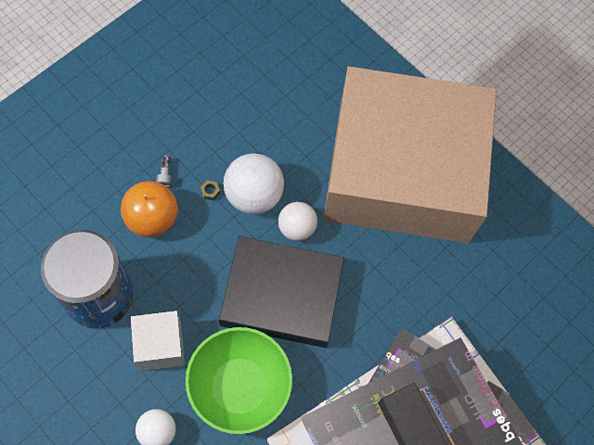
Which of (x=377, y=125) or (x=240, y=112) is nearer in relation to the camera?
(x=377, y=125)

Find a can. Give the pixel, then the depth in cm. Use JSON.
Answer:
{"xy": [87, 278], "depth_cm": 79.0}

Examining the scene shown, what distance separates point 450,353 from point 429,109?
0.262 meters

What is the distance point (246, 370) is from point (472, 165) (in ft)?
1.052

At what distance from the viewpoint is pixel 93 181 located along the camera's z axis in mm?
945

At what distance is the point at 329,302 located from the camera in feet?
2.878

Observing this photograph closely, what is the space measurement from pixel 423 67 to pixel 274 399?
4.005ft

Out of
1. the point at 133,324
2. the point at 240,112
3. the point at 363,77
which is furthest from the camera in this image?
the point at 240,112

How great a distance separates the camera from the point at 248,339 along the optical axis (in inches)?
34.04

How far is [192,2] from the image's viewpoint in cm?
103.8

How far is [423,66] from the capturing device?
6.254 feet

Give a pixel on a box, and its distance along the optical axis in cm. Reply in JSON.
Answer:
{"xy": [282, 291], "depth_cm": 87.9}

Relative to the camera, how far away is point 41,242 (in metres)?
0.916

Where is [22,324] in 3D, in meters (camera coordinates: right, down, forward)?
(-0.292, 0.109, 0.883)

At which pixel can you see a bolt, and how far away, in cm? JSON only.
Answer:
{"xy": [164, 172], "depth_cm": 93.7}

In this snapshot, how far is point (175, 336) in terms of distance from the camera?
0.838 m

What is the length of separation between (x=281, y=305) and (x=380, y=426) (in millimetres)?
162

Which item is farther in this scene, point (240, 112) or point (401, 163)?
point (240, 112)

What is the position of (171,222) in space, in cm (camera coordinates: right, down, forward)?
(-13.6, 0.1, 89.7)

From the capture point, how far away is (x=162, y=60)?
1.006m
